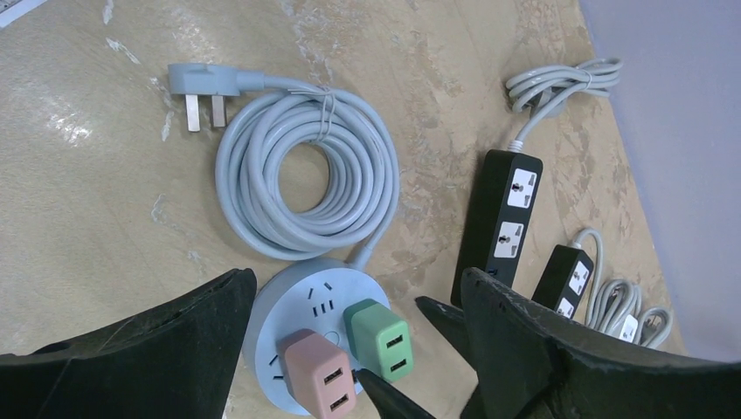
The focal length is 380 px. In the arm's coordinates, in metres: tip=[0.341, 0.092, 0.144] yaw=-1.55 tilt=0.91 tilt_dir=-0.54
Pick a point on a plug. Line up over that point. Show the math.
Plug: at (377, 327)
Spot straight below the gripper: (270, 240)
Gap right in the picture ~ 0.055 m
Gap up in the picture ~ -0.056 m
Picture right, in the arm's axes = (cos(yaw), sin(yaw)) = (cos(-1.55), sin(-1.55)) = (0.021, -1.000)
Picture up, in the arm's axes = (-sin(yaw), cos(yaw)) = (1.000, 0.021)
Move = gap right * picture right + gap up * picture up = 0.055 * (0.021, -1.000) + (-0.056) * (1.000, 0.021) = (-0.055, -0.056) m
Target = tip + move = (0.341, 0.092) + (-0.055, -0.056) = (0.286, 0.036) m
Length of the move = sqrt((-0.055)**2 + (-0.056)**2) = 0.078 m
Already lined up (within 0.02 m)? 0.078 >= 0.02, so no
